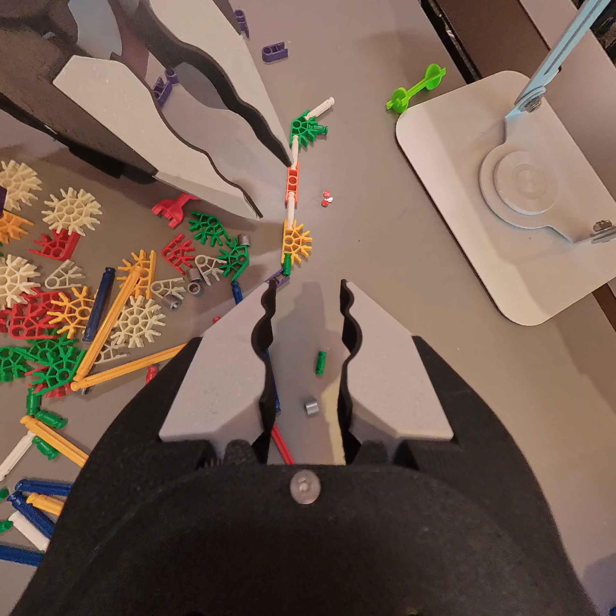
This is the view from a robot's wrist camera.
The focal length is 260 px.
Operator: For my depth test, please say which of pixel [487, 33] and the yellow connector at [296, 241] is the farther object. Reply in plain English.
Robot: Pixel [487, 33], I'd say.
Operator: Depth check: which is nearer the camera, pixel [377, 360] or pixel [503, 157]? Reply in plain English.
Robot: Closer: pixel [377, 360]
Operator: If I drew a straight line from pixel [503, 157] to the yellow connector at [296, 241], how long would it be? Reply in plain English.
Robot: My estimate is 20.6 cm.
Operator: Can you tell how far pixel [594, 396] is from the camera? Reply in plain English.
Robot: I'd say 22.0 cm.
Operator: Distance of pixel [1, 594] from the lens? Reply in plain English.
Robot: 15.8 cm.
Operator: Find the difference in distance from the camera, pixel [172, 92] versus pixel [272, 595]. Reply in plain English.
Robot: Pixel [172, 92] sits 18.7 cm further back.
